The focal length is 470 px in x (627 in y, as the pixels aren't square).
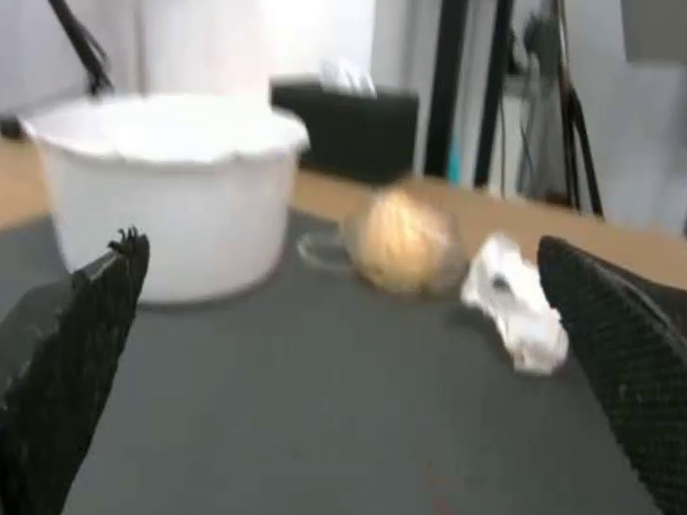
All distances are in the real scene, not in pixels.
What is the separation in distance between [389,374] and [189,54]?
0.830m

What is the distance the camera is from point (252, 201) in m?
0.340

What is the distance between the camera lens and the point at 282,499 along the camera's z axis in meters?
0.225

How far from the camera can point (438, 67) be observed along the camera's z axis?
2.815 feet

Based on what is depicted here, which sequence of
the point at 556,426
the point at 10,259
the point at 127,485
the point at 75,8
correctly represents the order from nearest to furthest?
the point at 127,485
the point at 556,426
the point at 10,259
the point at 75,8

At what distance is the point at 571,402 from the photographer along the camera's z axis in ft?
1.008

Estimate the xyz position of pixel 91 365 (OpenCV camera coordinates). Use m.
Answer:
(-0.049, 0.016, 0.089)

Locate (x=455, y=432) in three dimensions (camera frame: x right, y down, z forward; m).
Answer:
(0.062, 0.074, 0.274)

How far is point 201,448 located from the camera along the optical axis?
24.3 cm

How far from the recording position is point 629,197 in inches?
102.19

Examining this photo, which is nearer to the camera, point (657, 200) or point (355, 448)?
point (355, 448)

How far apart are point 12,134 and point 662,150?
2.766 metres

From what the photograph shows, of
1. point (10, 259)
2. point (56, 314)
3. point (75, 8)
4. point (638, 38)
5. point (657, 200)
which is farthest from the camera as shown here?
point (657, 200)

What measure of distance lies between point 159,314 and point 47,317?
0.267 metres

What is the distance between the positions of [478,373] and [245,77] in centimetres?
72.0

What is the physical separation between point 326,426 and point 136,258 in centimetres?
17.6

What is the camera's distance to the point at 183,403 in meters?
0.266

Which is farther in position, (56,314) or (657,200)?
(657,200)

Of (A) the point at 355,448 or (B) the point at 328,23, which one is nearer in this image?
(A) the point at 355,448

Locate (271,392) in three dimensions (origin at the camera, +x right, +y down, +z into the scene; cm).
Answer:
(-4.3, 6.0, 28.4)

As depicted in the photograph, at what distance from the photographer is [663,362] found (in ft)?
0.283

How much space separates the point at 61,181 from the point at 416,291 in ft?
0.897

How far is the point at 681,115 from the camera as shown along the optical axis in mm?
2410
